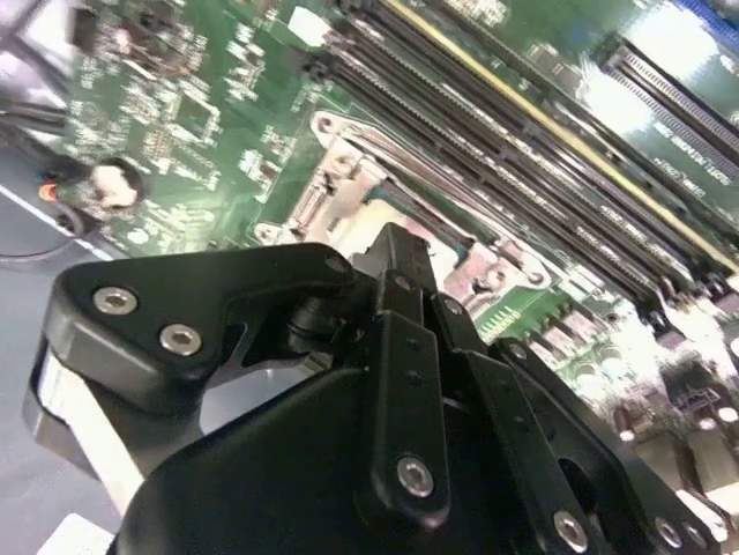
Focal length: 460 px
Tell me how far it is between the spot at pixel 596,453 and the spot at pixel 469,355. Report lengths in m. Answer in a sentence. The distance separating the spot at pixel 596,453 and the spot at pixel 469,355 is roughly 0.032 m.
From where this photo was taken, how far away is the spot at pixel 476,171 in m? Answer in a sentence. From the lens, the spot at pixel 476,171 is about 0.153 m away.
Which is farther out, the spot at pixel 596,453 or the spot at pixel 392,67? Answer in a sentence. Measured from the camera, the farther of the spot at pixel 596,453 and the spot at pixel 392,67 is the spot at pixel 392,67.
